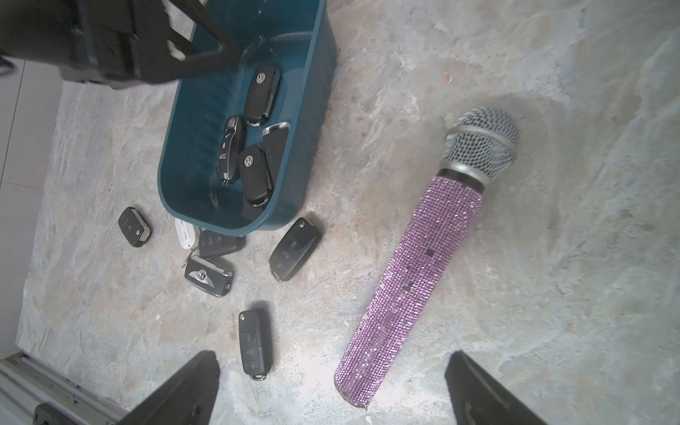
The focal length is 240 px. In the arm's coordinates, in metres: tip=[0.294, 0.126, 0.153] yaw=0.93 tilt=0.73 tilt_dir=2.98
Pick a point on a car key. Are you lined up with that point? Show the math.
Car key: pixel (301, 239)
Spot straight below the gripper: (382, 313)
Error right in the image ≈ -0.085 m
Error up in the image ≈ 0.059 m
Image right, in the arm's axes = (cos(yaw), sin(yaw)) = (cos(0.93), sin(0.93)) = (0.598, 0.802)
Image up, in the arm's axes = (-sin(yaw), cos(yaw)) = (-0.802, 0.598)
Move = error right · image right + error up · image up = -0.085 · (0.598, 0.802) + 0.059 · (-0.802, 0.598) = (-0.098, -0.033) m
New position = tip + move = (0.294, 0.126) + (-0.098, -0.033) = (0.196, 0.093) m
Length of the move = √((-0.098)² + (-0.033)²) = 0.103 m
Lined up (within 0.02 m)? 0.103 ≥ 0.02, so no
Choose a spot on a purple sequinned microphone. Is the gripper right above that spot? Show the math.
Purple sequinned microphone: pixel (482, 139)
Spot straight below the gripper: (382, 313)
Error right in the image ≈ 0.076 m
Error up in the image ≈ 0.115 m
Image right, in the arm's axes = (cos(yaw), sin(yaw)) = (cos(0.93), sin(0.93)) = (0.598, 0.802)
Image up, in the arm's axes = (-sin(yaw), cos(yaw)) = (-0.802, 0.598)
Move = error right · image right + error up · image up = 0.076 · (0.598, 0.802) + 0.115 · (-0.802, 0.598) = (-0.047, 0.130) m
New position = tip + move = (0.294, 0.126) + (-0.047, 0.130) = (0.247, 0.256) m
Length of the move = √((-0.047)² + 0.130²) = 0.138 m
Lined up (within 0.02 m)? 0.138 ≥ 0.02, so no
